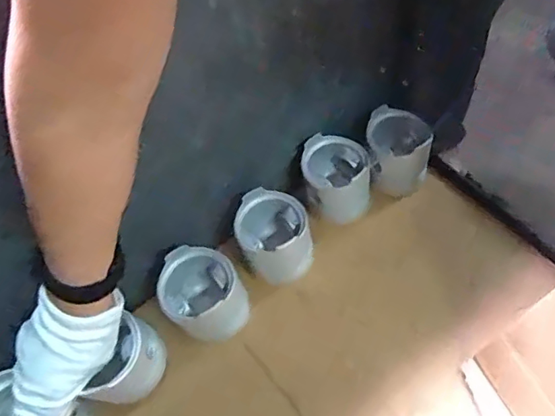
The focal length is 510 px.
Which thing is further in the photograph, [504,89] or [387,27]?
[504,89]

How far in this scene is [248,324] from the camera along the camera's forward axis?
617mm

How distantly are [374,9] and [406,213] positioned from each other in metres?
0.265

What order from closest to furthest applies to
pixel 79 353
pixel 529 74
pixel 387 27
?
pixel 79 353 → pixel 387 27 → pixel 529 74

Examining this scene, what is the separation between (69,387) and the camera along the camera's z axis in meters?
0.486

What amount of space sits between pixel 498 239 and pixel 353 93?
26.1 centimetres

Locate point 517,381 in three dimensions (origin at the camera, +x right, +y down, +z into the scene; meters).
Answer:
(0.242, 0.172, 0.499)

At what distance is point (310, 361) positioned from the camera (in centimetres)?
59.1

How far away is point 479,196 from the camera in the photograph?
67.3 cm

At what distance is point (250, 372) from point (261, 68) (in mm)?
332

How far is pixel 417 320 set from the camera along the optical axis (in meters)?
0.600

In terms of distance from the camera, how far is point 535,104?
98.1 cm

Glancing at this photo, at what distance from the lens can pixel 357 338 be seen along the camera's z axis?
60.1cm

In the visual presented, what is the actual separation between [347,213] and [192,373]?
26.6 cm

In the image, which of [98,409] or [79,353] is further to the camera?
[98,409]

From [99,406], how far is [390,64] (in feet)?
1.725

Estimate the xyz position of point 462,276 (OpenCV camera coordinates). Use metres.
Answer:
(0.230, 0.083, 0.615)

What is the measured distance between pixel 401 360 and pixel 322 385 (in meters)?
0.092

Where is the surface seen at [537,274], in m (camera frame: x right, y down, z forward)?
(0.310, 0.078, 0.580)

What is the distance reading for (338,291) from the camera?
0.632m

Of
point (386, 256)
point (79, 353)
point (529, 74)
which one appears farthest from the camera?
point (529, 74)

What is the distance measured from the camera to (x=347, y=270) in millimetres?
644

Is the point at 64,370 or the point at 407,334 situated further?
the point at 407,334
